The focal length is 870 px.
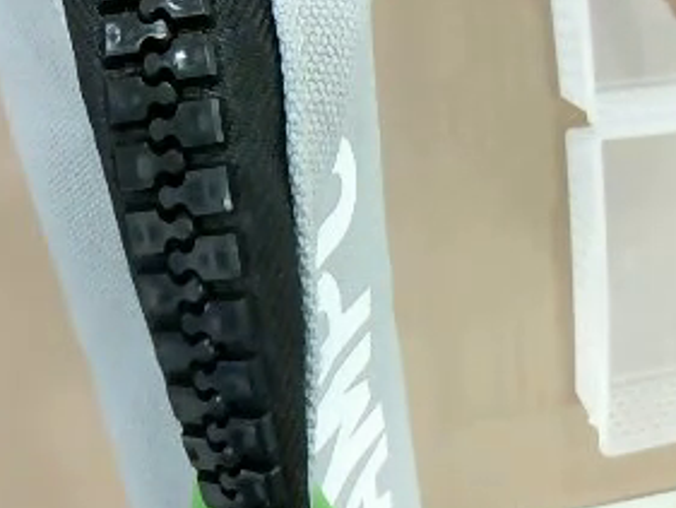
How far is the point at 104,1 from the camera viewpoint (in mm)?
100

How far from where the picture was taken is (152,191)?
103mm

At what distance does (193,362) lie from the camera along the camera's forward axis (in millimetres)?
109

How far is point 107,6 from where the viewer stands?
10.0 centimetres

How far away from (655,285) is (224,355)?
0.581 metres

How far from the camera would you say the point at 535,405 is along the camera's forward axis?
0.628 m

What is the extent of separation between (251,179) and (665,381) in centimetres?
60.8

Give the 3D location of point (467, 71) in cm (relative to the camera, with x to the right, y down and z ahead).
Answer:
(8.6, -11.8, 55.7)

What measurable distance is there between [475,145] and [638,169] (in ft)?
0.433

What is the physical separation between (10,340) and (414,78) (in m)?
0.308

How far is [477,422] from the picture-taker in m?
0.621

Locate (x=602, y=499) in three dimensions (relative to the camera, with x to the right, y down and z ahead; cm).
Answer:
(21.4, 19.2, 65.6)

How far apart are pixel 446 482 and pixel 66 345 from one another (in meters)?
0.292

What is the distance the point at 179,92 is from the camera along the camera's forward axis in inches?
3.99

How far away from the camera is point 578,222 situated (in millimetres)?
579

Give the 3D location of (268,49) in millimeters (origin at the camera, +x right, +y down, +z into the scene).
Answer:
(-8, -25, 105)

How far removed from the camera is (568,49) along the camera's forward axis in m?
0.544

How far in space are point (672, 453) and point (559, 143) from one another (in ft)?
0.884
